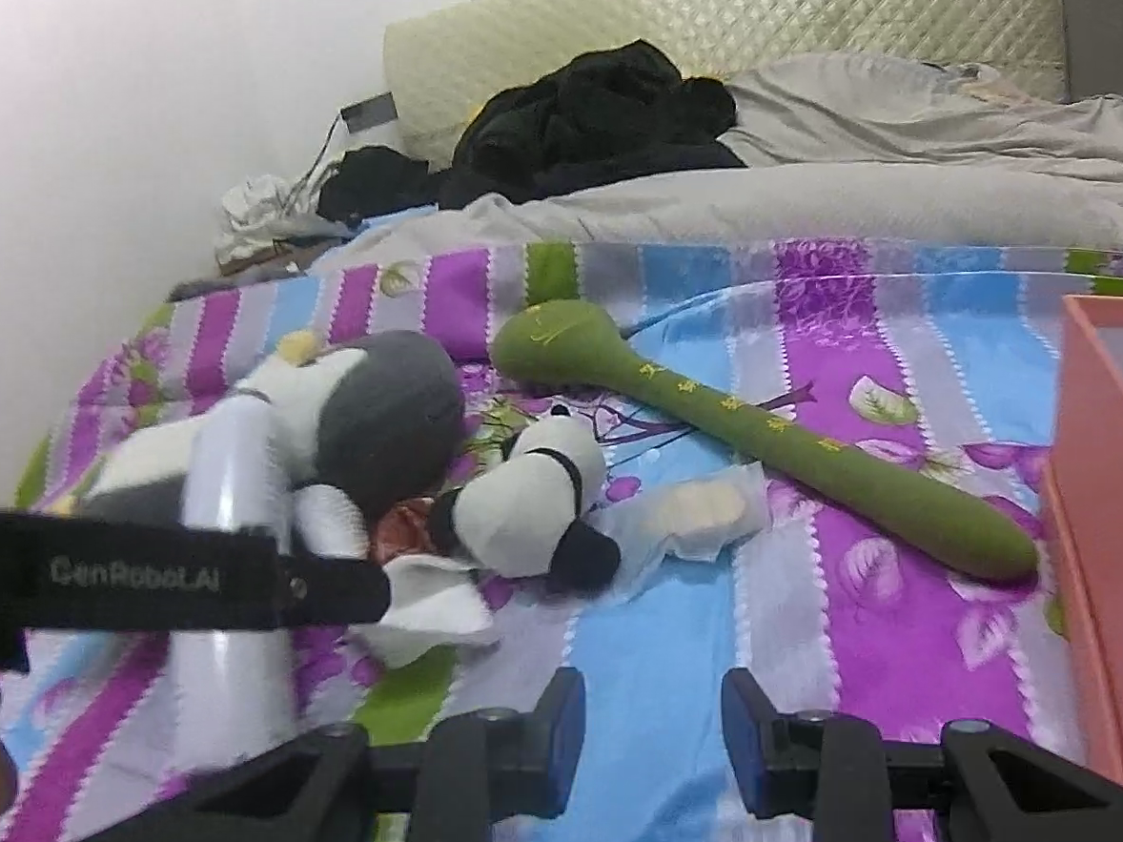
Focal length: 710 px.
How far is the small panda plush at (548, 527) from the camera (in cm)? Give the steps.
Actual span ≈ 7.8 cm
Edge pixels: (497, 465), (598, 589)
Span in pixels = √((598 - 497)² + (589 - 465)²) = 160 px
Distance = focal length · actual span / span in pixels = 710 · 7.8 / 160 = 34.6 cm
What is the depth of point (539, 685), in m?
0.302
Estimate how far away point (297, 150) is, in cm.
179.9
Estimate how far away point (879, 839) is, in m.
0.070
